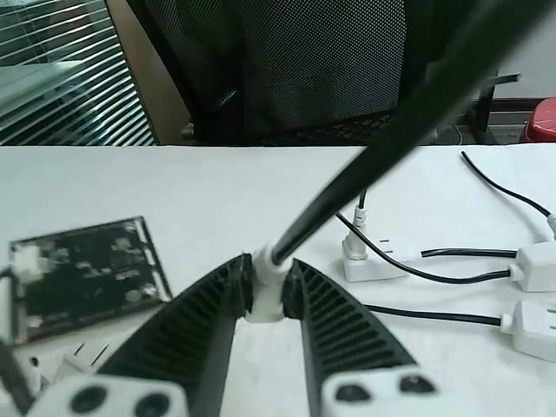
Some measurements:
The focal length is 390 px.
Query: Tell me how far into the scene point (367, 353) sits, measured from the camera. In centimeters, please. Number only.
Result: 8.9
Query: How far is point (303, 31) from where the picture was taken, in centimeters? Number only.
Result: 56.3
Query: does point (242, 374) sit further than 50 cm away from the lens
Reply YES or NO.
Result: NO
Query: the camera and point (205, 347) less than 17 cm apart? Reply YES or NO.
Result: YES
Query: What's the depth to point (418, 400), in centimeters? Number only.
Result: 7.4
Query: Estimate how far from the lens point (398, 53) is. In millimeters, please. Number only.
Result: 575
